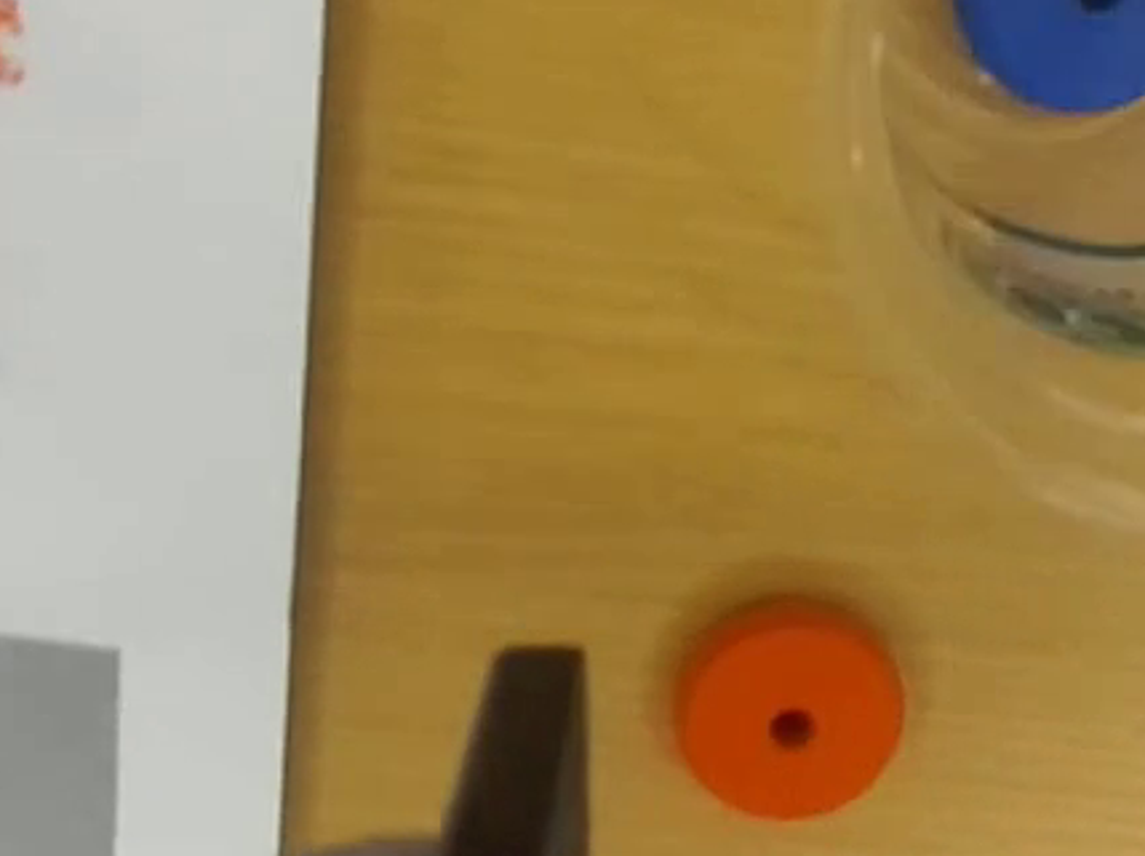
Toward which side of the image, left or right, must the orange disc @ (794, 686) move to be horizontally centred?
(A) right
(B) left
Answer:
B
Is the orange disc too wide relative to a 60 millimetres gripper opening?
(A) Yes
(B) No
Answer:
B
